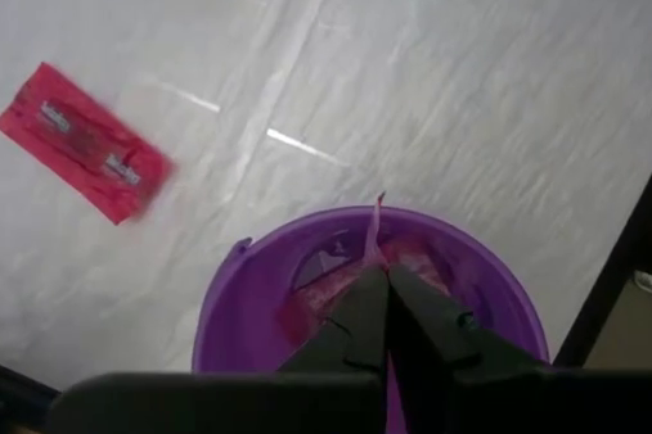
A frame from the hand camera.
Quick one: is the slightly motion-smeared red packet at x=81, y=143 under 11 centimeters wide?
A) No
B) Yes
B) Yes

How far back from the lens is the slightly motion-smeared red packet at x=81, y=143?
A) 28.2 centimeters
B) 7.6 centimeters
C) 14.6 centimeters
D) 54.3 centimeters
A) 28.2 centimeters

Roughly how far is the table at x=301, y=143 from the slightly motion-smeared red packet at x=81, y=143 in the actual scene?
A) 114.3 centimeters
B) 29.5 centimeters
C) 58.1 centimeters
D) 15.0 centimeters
D) 15.0 centimeters

